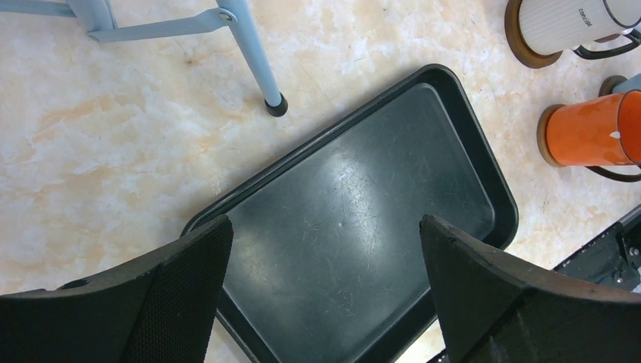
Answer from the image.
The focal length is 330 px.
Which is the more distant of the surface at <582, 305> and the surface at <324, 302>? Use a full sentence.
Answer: Given the surface at <582, 305> and the surface at <324, 302>, the farther one from the lens is the surface at <324, 302>.
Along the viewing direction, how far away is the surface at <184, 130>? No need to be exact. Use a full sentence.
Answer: The camera is separated from the surface at <184, 130> by 282mm.
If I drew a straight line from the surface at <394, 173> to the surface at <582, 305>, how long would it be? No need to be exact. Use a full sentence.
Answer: The actual distance between the surface at <394, 173> and the surface at <582, 305> is close to 311mm.
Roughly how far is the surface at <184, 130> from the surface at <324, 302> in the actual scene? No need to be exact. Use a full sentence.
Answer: distance from the surface at <184, 130> to the surface at <324, 302> is roughly 212mm
